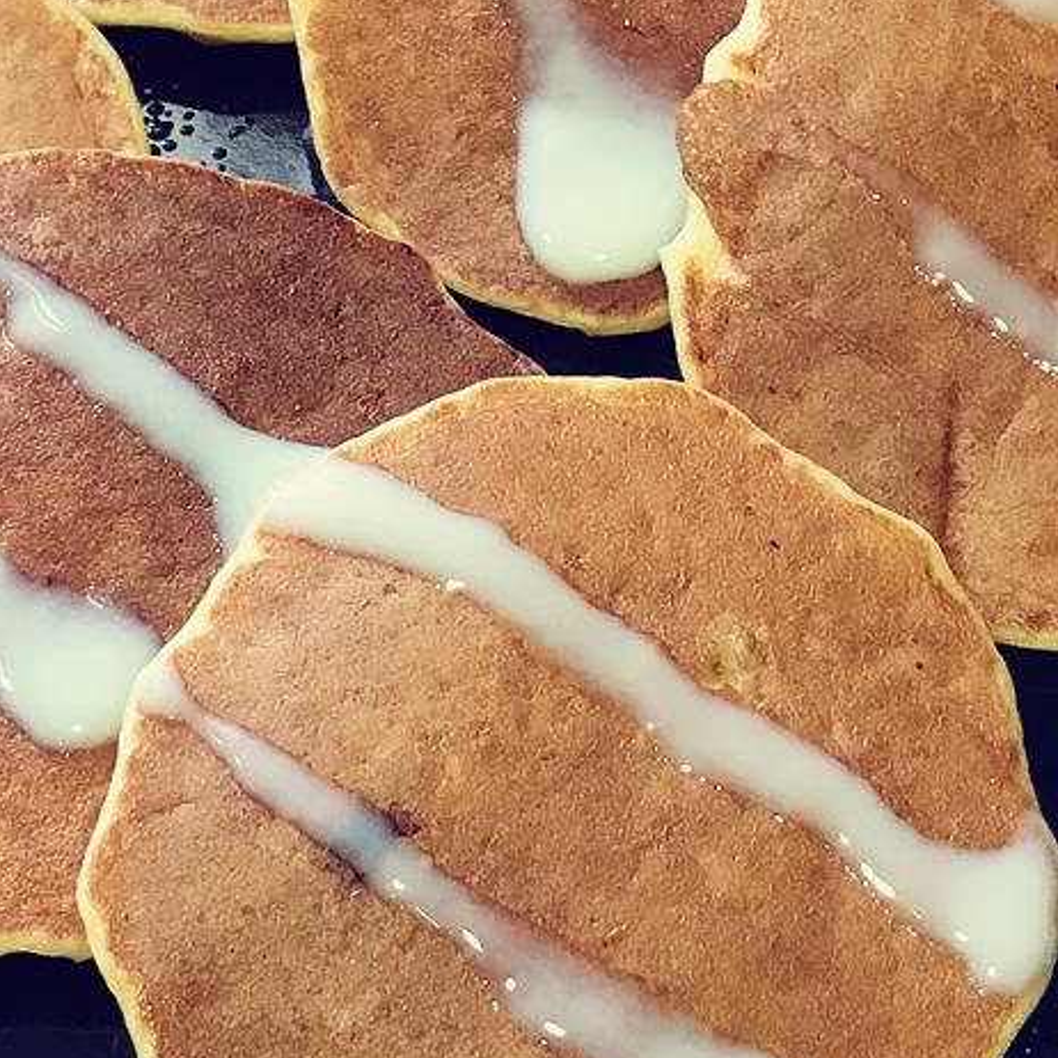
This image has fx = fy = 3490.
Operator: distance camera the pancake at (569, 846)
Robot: Approximately 34.5 cm
